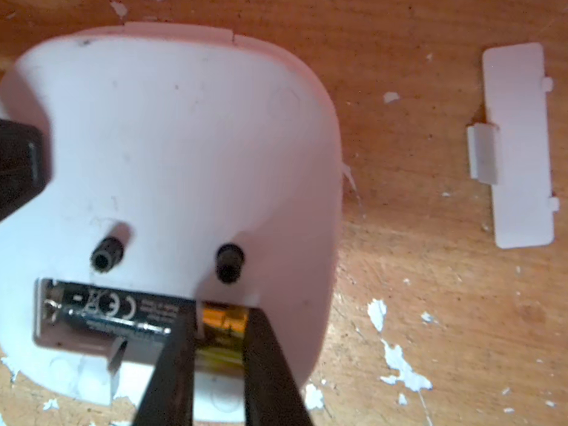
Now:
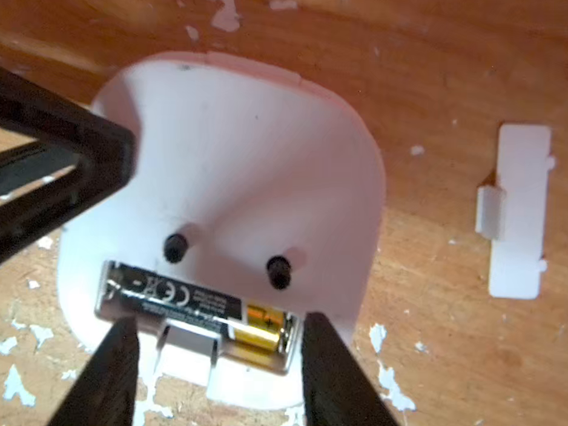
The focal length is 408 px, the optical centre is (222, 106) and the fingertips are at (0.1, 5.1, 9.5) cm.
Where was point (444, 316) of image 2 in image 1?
[449, 278]
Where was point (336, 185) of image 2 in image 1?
[282, 151]
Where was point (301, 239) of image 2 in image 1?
[250, 221]
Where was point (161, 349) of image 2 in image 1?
[117, 369]
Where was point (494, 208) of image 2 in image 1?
[488, 148]
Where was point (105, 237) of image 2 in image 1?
[32, 254]
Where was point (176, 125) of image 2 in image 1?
[88, 113]
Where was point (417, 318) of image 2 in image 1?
[419, 286]
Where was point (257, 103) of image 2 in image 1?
[175, 70]
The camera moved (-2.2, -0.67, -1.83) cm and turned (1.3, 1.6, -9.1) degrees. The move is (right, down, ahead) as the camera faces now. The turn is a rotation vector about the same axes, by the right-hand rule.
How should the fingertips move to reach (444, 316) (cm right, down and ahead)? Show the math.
Match in image 1: (449, 278)
Lens distortion: small
Without the rotation = (449, 278) rotated by (-1.3, -1.6, 9.1) degrees = (406, 319)
Shift in x = 406 - 444 = -38 px
Pixels from centre = 406 - 222 = 184 px
Depth = (focal length * move right - pixels from centre * move ahead) / shift = (408 * (-2.2) - 184 * (-1.83)) / (-38) = (-897.6 - (-336.72)) / (-38) = -560.88 / (-38) = 14.8 cm
Right of the camera ≈ 8.1 cm
Down from the camera ≈ 7.1 cm
From the fingertips = (right, down, depth) - fingertips = (8.1, 7.1, 14.8) - (0.1, 5.1, 9.5) = (8.0, 2.0, 5.3) cm
Between the fingers? no
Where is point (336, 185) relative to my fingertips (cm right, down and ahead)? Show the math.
Match in image 1: (282, 151)
Lens distortion: small
Without the rotation = (282, 151) rotated by (-1.3, -1.6, 9.1) degrees = (262, 168)
Shift in x = 262 - 336 = -74 px
Pixels from centre = 262 - 222 = 40 px
Depth = (focal length * move right - pixels from centre * move ahead) / shift = (408 * (-2.2) - 40 * (-1.83)) / (-74) = (-897.6 - (-73.2)) / (-74) = -824.4 / (-74) = 11.1 cm
Right of the camera = (x - centre x) * depth / focal length = (336 - 222) * 11.1 / 408 = 3.1 cm
Down from the camera = (y - centre y) * depth / focal length = (185 - 106) * 11.1 / 408 = 2.1 cm
From the fingertips = (right, down, depth) - fingertips = (3.1, 2.1, 11.1) - (0.1, 5.1, 9.5) = (3.0, -3.0, 1.6) cm
Between the fingers? no
